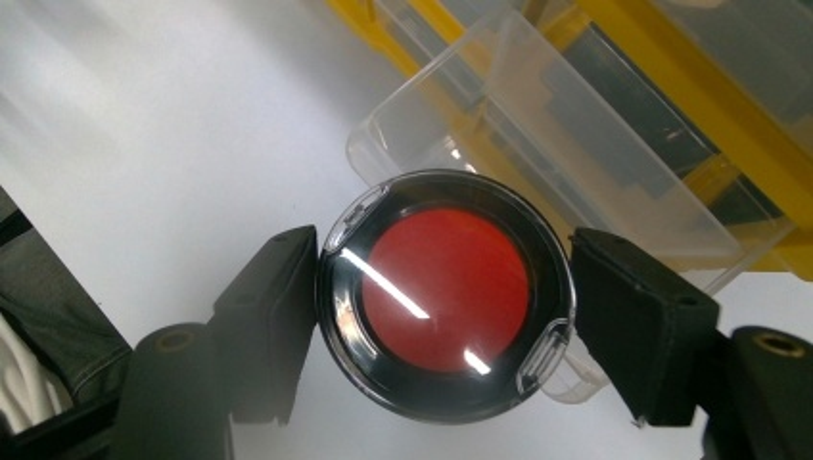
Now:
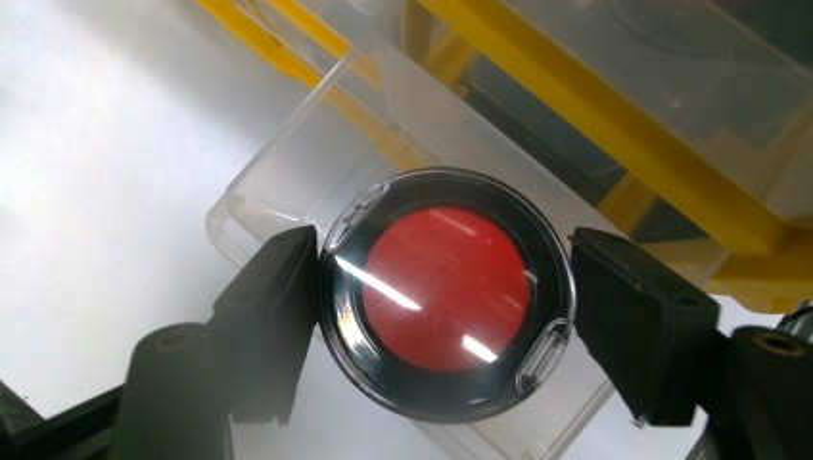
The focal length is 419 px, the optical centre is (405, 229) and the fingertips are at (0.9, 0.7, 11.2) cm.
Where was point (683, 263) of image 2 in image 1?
[747, 238]
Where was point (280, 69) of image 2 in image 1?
[369, 43]
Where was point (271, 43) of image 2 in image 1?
[366, 16]
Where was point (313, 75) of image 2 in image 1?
[400, 53]
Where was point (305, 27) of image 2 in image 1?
[415, 1]
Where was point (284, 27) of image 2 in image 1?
[393, 1]
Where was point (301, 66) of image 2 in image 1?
[391, 42]
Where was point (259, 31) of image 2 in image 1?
[357, 4]
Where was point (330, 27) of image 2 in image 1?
[441, 4]
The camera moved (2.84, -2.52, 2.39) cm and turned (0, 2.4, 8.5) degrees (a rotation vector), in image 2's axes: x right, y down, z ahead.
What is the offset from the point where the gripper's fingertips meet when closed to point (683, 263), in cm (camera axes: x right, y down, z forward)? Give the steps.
Same point in image 1: (747, 238)
Lens distortion: small
With the camera's turn undone = (747, 238) rotated by (0, -2.4, -8.5) degrees = (716, 190)
Parallax in y = 190 − 263 = -73 px
Pixels from centre = 190 − 229 = -39 px
Depth = (focal length × move down − pixels from centre × move ahead) ÷ parallax = (419 × (-2.52) − (-39) × 2.39) ÷ (-73) = (-1055.88 − (-93.21)) ÷ (-73) = -962.67 ÷ (-73) = 13.2 cm
Right of the camera = (x − centre x) × depth ÷ focal length = (683 − 405) × 13.2 ÷ 419 = 8.8 cm
Down from the camera = (y − centre y) × depth ÷ focal length = (263 − 229) × 13.2 ÷ 419 = 1.1 cm
From the fingertips = (right, down, depth) − fingertips = (8.8, 1.1, 13.2) − (0.9, 0.7, 11.2) = (7.9, 0.4, 2.0) cm
Would the fingertips close on that exact spot? no
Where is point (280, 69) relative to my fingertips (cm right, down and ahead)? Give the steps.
Same point in image 1: (369, 43)
Lens distortion: small
With the camera's turn undone = (369, 43) rotated by (0, -2.4, -8.5) degrees = (324, 51)
Parallax in x = 324 − 280 = 44 px
Pixels from centre = 324 − 405 = -81 px
Depth = (focal length × move right − pixels from centre × move ahead) ÷ parallax = (419 × 2.84 − (-81) × 2.39) ÷ 44 = (1189.96 − (-193.59)) ÷ 44 = 1383.55 ÷ 44 = 31.4 cm
Right of the camera = (x − centre x) × depth ÷ focal length = (280 − 405) × 31.4 ÷ 419 = -9.4 cm
Down from the camera = (y − centre y) × depth ÷ focal length = (69 − 229) × 31.4 ÷ 419 = -12.0 cm
From the fingertips = (right, down, depth) − fingertips = (-9.4, -12.0, 31.4) − (0.9, 0.7, 11.2) = (-10.3, -12.7, 20.2) cm
Would the fingertips close on that exact spot? no
